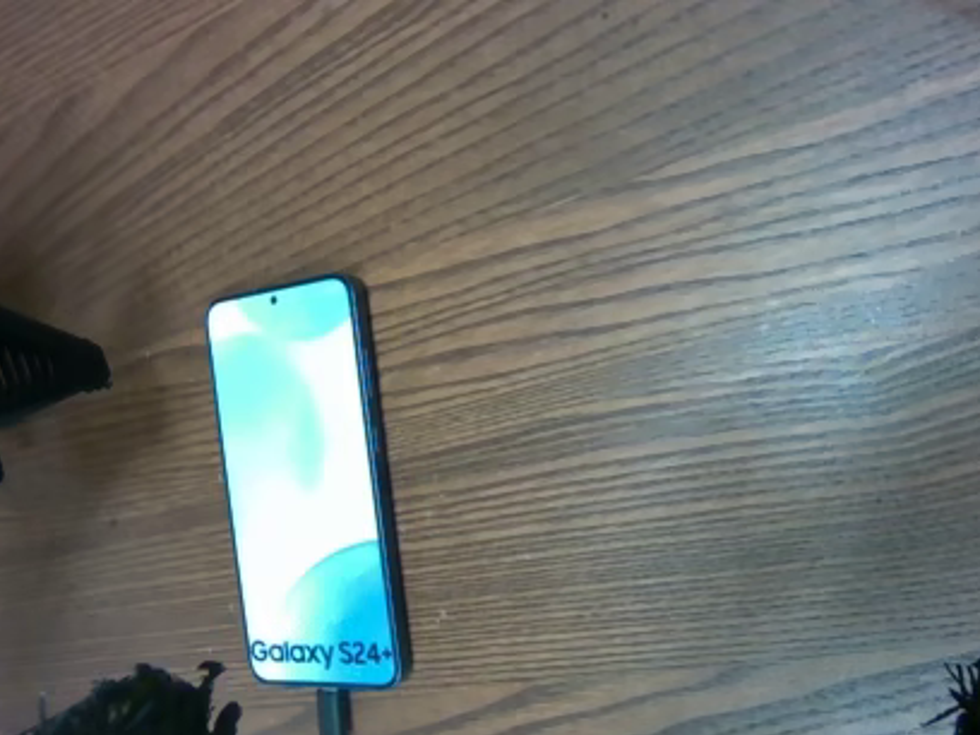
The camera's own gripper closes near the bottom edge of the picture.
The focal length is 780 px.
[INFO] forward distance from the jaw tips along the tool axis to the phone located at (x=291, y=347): 21 centimetres.
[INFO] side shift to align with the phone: Left 11 centimetres.
